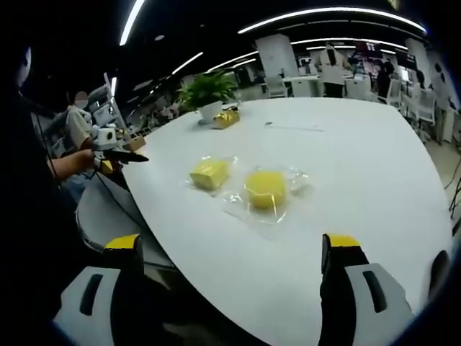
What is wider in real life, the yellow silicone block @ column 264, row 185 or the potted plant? potted plant
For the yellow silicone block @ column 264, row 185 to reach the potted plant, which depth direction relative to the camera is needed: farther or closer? farther
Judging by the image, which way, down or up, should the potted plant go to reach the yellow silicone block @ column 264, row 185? down
